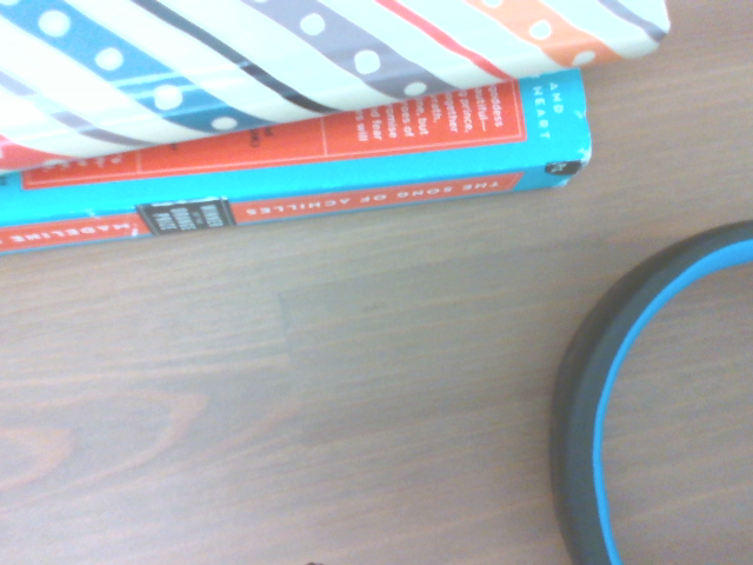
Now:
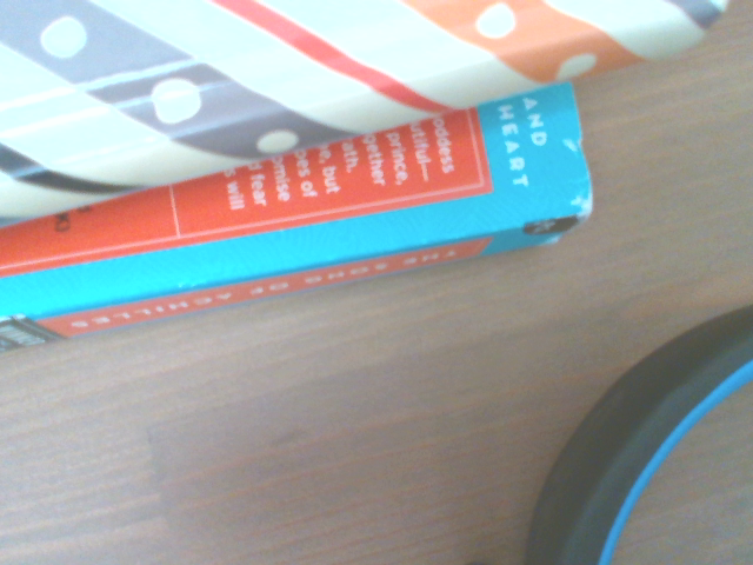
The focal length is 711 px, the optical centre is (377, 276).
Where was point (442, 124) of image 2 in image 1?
[496, 95]
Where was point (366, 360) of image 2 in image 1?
[429, 259]
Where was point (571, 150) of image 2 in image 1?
[579, 117]
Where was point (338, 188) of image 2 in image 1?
[427, 132]
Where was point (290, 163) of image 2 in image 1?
[397, 114]
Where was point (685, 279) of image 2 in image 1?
[653, 219]
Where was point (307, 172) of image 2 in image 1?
[408, 120]
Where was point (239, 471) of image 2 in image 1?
[339, 327]
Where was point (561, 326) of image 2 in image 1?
[566, 246]
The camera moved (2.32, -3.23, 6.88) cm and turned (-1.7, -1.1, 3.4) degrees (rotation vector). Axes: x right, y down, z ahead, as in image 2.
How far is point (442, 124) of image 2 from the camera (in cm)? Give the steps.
Same point in image 1: (496, 95)
Lens distortion: small
Corrected for the turn = (496, 95) rotated by (1.7, 1.1, -3.4) degrees = (499, 64)
Shift in y = 64 − 124 = -60 px
Pixels from centre = 64 − 276 = -212 px
Depth = (focal length × move down − pixels from centre × move ahead) ÷ shift = (711 × (-3.23) − (-212) × 6.88) ÷ (-60) = (-2296.53 − (-1458.56)) ÷ (-60) = -837.97 ÷ (-60) = 14.0 cm
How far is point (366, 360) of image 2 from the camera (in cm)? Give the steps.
Same point in image 1: (429, 259)
Lens distortion: small
Corrected for the turn = (429, 259) rotated by (1.7, 1.1, -3.4) degrees = (441, 234)
Shift in y = 234 − 360 = -126 px
Pixels from centre = 234 − 276 = -42 px
Depth = (focal length × move down − pixels from centre × move ahead) ÷ shift = (711 × (-3.23) − (-42) × 6.88) ÷ (-126) = (-2296.53 − (-288.96)) ÷ (-126) = -2007.57 ÷ (-126) = 15.9 cm
